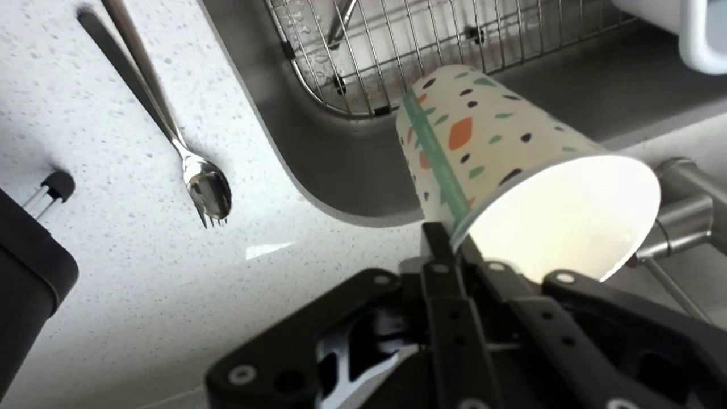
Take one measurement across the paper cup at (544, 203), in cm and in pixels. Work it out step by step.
True size ≈ 12.6 cm
Edge pixels: (396, 120), (632, 252)
Size in pixels = sqrt((632 - 396)^2 + (252 - 120)^2) = 270 px
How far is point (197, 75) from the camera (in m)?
0.295
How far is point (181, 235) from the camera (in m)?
0.365
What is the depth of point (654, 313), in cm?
10.5
